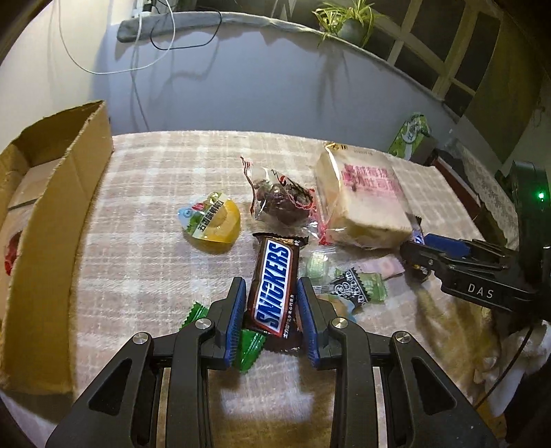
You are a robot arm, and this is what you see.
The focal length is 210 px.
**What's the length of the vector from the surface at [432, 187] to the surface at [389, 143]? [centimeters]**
about 62.9 centimeters

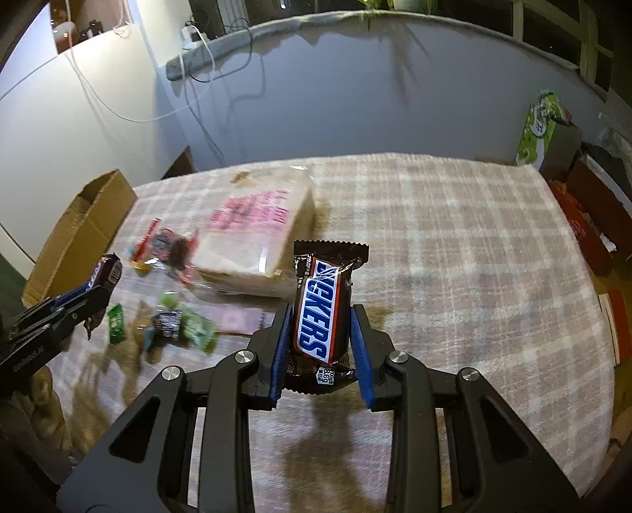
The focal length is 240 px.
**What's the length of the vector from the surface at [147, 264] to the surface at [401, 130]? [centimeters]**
about 68.7 centimeters

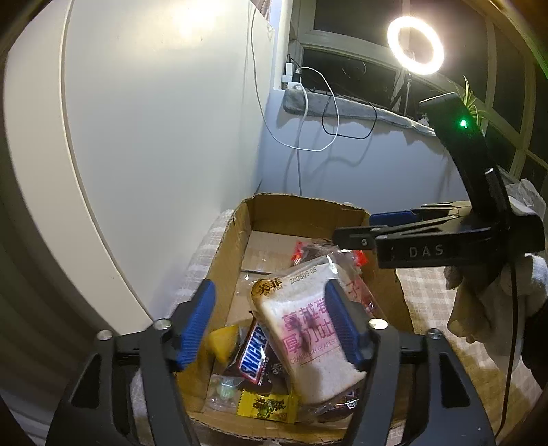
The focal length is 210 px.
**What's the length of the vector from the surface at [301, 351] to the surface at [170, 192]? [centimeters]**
about 18.7 centimeters

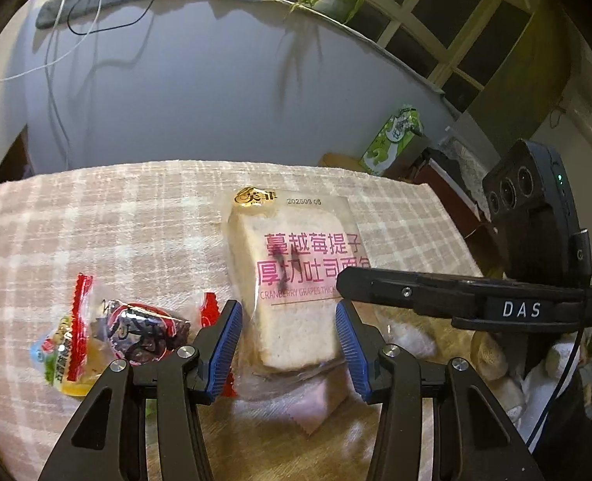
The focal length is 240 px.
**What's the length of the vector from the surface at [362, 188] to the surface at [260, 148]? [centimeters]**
about 50.7 centimeters

